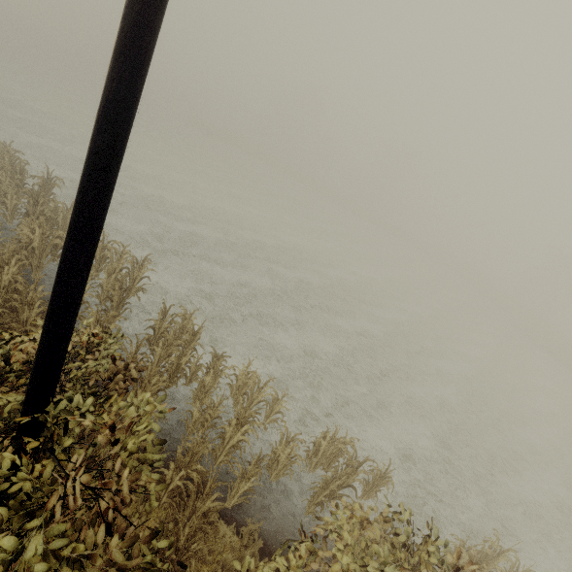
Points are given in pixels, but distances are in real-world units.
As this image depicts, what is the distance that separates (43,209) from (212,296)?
692 centimetres

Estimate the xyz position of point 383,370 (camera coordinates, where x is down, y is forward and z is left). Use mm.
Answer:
(4064, 15087, -4710)

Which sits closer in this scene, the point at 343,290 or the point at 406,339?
the point at 406,339

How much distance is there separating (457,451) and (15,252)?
1676cm

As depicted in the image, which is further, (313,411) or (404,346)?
(404,346)

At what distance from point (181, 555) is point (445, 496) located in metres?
8.88

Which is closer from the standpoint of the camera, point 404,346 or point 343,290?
point 404,346

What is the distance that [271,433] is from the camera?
919cm

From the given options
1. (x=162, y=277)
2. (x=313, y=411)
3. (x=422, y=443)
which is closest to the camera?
(x=313, y=411)

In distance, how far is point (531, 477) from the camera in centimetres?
1327

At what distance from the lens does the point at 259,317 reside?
46.4 feet

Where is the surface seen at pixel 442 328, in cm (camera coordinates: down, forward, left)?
(340, 2492, -1259)

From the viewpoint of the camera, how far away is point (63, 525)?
2.85 metres

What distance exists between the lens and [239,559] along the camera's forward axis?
618 cm

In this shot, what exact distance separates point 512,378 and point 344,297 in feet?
46.3

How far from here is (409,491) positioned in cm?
968

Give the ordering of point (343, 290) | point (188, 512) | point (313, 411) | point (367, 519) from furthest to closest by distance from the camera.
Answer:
1. point (343, 290)
2. point (313, 411)
3. point (188, 512)
4. point (367, 519)

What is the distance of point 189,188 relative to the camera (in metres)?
26.3

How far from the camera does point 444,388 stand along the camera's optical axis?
16.4 metres

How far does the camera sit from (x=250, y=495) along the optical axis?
6763mm
